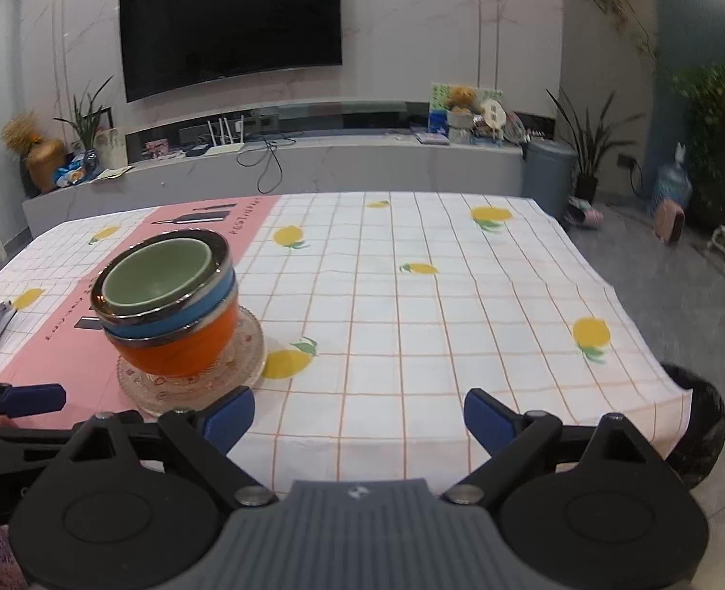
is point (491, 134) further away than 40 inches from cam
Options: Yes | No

Yes

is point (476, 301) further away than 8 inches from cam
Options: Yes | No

Yes

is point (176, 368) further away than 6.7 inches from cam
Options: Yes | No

Yes

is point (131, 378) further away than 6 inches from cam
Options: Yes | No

Yes

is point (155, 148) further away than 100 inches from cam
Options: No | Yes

No

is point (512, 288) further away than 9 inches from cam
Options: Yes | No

Yes

